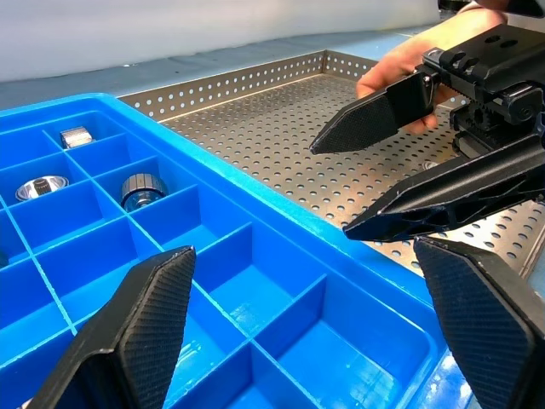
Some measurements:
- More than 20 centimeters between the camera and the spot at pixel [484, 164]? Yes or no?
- no
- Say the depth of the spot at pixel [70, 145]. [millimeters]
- 280 millimeters
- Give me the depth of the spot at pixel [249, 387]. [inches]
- 6.3 inches
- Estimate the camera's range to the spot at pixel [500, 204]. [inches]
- 4.7 inches
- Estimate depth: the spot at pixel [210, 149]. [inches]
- 14.2 inches
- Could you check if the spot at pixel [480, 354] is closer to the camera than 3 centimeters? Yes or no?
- no
